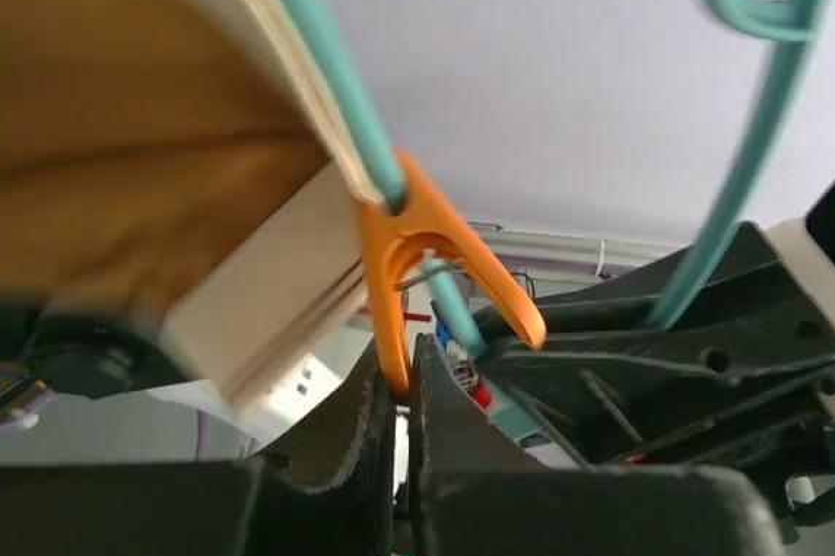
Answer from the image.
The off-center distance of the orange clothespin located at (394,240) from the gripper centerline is 0.1 centimeters left.
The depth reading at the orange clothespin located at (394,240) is 11.1 centimeters.
